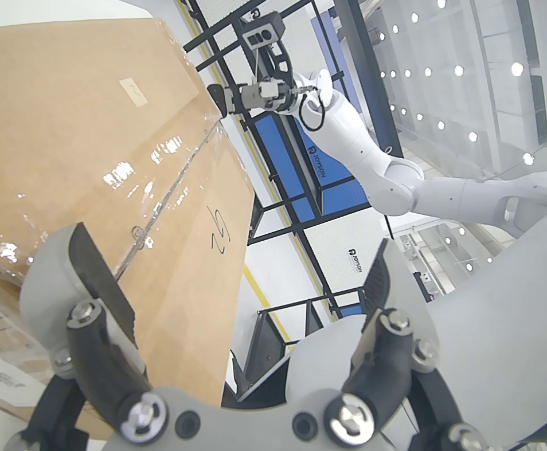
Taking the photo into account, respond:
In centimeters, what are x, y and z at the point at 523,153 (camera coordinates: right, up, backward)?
(389.5, 112.4, -440.4)

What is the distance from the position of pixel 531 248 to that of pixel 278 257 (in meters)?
2.44

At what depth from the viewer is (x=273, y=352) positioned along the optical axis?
1.86 meters

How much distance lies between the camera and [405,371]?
72mm

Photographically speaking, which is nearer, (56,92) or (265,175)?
(56,92)

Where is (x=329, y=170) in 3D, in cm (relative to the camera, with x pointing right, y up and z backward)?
(56.3, 55.6, -285.6)

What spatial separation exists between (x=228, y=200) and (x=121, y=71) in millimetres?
158

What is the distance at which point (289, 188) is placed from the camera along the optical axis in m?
3.15

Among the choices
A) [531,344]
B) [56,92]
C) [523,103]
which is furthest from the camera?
[523,103]

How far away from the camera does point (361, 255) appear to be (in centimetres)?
358.0

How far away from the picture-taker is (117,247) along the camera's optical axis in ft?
0.44

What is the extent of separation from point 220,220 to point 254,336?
5.496 ft

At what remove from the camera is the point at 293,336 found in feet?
8.06

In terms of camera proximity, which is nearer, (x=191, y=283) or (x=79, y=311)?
(x=79, y=311)

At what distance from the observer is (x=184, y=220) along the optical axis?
0.664 feet

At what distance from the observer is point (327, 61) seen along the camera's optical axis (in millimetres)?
2714

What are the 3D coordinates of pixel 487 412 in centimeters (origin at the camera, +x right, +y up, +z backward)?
(26.5, -22.9, -33.4)

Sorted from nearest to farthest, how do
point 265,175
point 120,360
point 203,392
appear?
1. point 120,360
2. point 203,392
3. point 265,175

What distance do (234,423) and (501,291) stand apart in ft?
1.46

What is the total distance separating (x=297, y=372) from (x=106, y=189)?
0.49 meters

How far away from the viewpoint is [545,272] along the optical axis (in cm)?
34.0

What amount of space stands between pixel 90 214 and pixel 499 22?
19.343 feet

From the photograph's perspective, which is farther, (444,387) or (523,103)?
(523,103)
